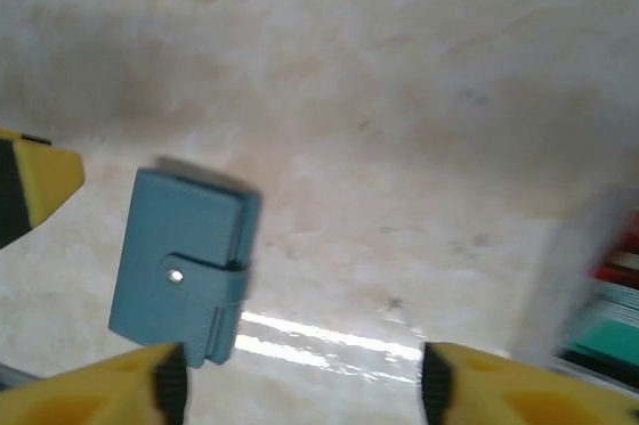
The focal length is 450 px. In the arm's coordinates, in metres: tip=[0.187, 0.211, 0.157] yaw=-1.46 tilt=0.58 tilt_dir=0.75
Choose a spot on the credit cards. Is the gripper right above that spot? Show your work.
Credit cards: pixel (636, 280)
Where the gripper would land: (407, 264)
Error right in the image ≈ 0.083 m
Error up in the image ≈ 0.006 m, ignoring height (the point only appears below the landing spot because of the viewpoint)
Image right, in the arm's axes = (cos(yaw), sin(yaw)) = (cos(-1.46), sin(-1.46)) = (0.111, -0.994)
Image up, in the arm's axes = (-sin(yaw), cos(yaw)) = (0.994, 0.111)
Move = error right * image right + error up * image up = 0.083 * (0.111, -0.994) + 0.006 * (0.994, 0.111) = (0.015, -0.082) m
New position = tip + move = (0.187, 0.211) + (0.015, -0.082) = (0.202, 0.129) m
Distance to move = sqrt(0.015^2 + (-0.082)^2) = 0.083 m
Lined up (within 0.02 m)? 0.083 >= 0.02, so no
